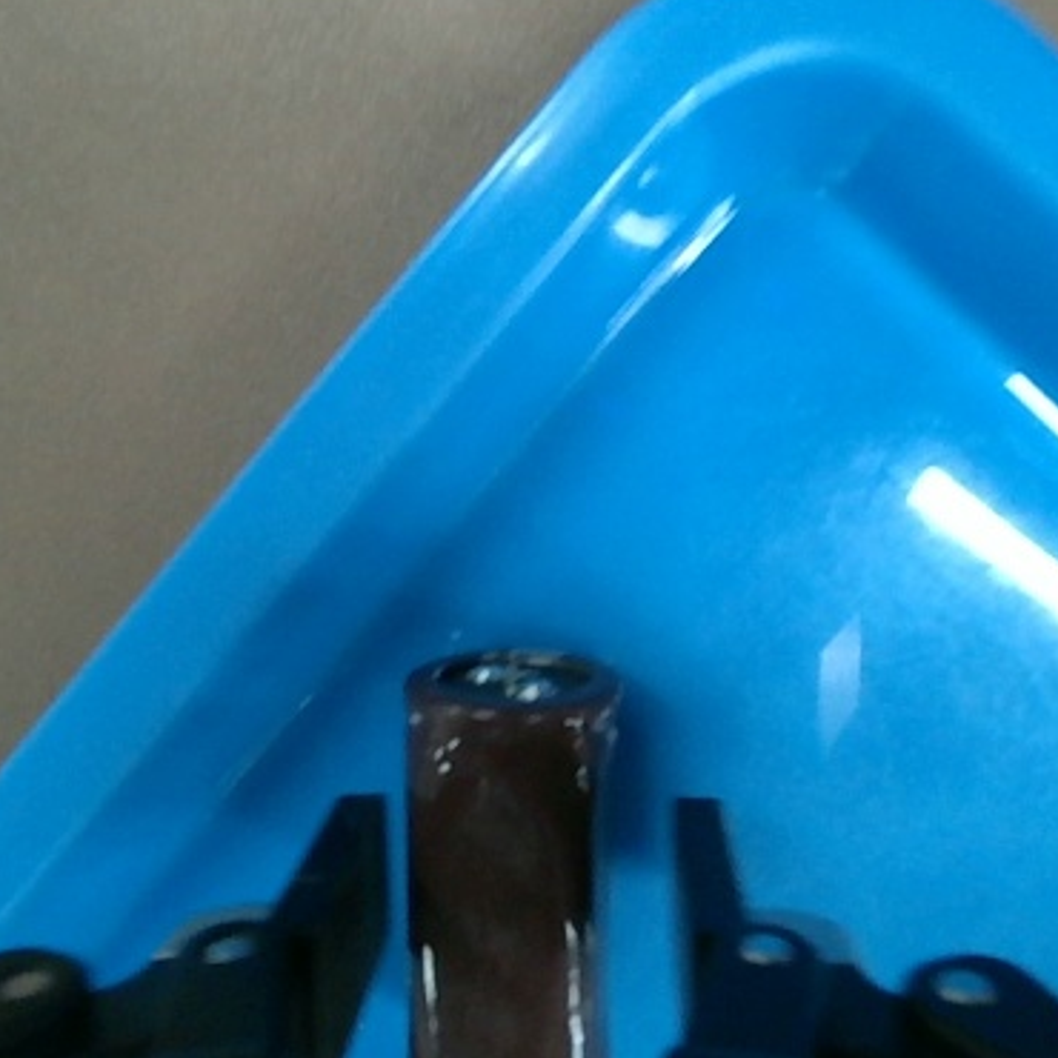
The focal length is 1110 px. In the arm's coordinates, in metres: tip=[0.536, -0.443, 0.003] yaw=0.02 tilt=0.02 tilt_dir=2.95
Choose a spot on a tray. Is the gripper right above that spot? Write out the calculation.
Tray: pixel (1045, 782)
Spot straight below the gripper: (525, 897)
Offset right in the image ≈ 0.078 m
Offset up in the image ≈ 0.014 m
Image right, in the arm's axes = (cos(yaw), sin(yaw)) = (cos(0.02), sin(0.02)) = (1.000, 0.020)
Image up, in the arm's axes = (-sin(yaw), cos(yaw)) = (-0.020, 1.000)
Move = offset right · image right + offset up · image up = 0.078 · (1.000, 0.020) + 0.014 · (-0.020, 1.000) = (0.078, 0.016) m
Target = tip + move = (0.536, -0.443) + (0.078, 0.016) = (0.614, -0.427) m
Length of the move = √(0.078² + 0.016²) = 0.080 m
Lined up (within 0.02 m)? 0.080 ≥ 0.02, so no
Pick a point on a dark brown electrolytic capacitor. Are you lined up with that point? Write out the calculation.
Dark brown electrolytic capacitor: pixel (510, 885)
Spot straight below the gripper: (525, 897)
Offset right in the image ≈ 0.000 m
Offset up in the image ≈ 0.014 m
Image right, in the arm's axes = (cos(yaw), sin(yaw)) = (cos(0.02), sin(0.02)) = (1.000, 0.020)
Image up, in the arm's axes = (-sin(yaw), cos(yaw)) = (-0.020, 1.000)
Move = offset right · image right + offset up · image up = 0.000 · (1.000, 0.020) + 0.014 · (-0.020, 1.000) = (0.000, 0.014) m
Target = tip + move = (0.536, -0.443) + (0.000, 0.014) = (0.536, -0.429) m
Length of the move = √(0.000² + 0.014²) = 0.014 m
Lined up (within 0.02 m)? 0.014 < 0.02, so yes
